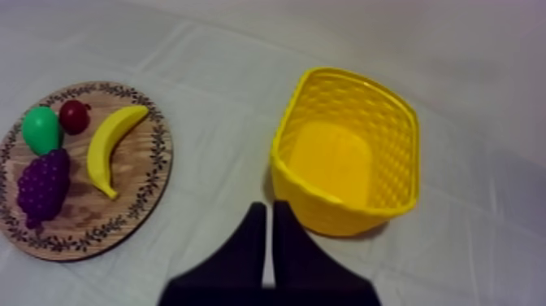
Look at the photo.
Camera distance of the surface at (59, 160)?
roughly 13.7 in
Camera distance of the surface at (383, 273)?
roughly 15.2 in
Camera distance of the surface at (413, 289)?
roughly 15.0 in
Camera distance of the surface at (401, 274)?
roughly 15.4 in
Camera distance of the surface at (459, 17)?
roughly 18.8 in
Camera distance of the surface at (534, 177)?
roughly 22.7 in
